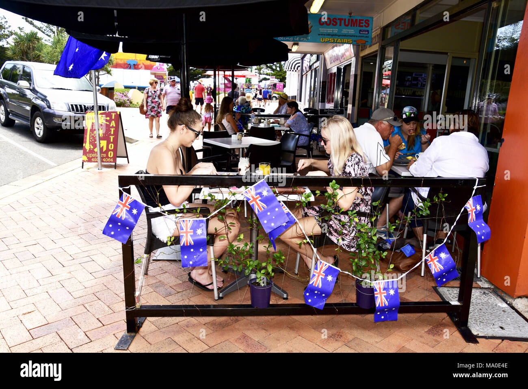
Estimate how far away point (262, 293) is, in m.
2.49
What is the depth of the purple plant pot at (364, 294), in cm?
253.1
